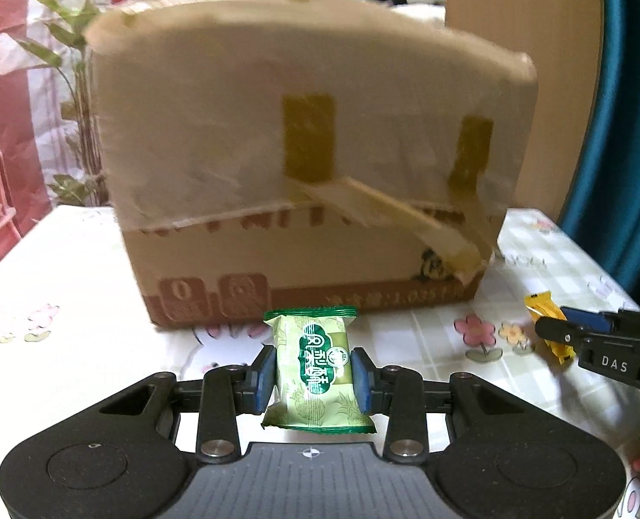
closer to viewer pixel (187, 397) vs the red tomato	not in view
plant (x, y)	(74, 95)
more distant: pixel (558, 304) or the taped cardboard box at (301, 181)	pixel (558, 304)
pixel (450, 219) to pixel (188, 95) dist (cm)	18
